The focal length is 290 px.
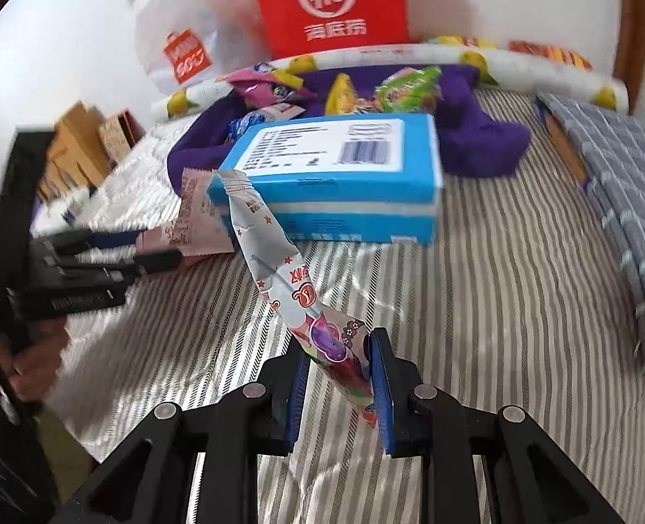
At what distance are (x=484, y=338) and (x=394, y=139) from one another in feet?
0.447

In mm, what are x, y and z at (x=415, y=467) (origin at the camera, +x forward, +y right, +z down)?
(117, 46, 105)

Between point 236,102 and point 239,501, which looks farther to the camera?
point 236,102

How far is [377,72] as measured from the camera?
1.119 feet

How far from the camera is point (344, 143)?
0.183m

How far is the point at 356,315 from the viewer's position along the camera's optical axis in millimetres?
173

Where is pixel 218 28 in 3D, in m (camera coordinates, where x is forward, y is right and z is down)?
(0.346, -0.179, -0.380)

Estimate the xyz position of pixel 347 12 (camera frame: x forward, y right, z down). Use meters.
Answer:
(0.319, 0.030, -0.374)

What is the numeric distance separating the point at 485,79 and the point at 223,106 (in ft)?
1.220

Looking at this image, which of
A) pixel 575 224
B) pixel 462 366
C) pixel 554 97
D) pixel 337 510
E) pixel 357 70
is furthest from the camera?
pixel 357 70

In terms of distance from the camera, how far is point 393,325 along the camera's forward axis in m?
0.165

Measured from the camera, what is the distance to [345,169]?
167 millimetres

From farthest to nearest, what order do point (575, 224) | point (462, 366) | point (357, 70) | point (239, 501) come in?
point (357, 70), point (575, 224), point (462, 366), point (239, 501)

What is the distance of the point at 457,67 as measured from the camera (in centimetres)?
29.1

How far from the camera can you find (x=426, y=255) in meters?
0.188

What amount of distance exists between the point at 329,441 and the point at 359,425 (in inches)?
0.73

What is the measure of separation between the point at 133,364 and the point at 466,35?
67.7 cm

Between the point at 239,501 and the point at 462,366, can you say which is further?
the point at 462,366

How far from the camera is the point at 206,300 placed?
205mm

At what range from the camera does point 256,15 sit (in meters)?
0.388

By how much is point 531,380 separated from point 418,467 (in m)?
0.080

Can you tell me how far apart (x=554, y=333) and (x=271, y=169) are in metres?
0.210
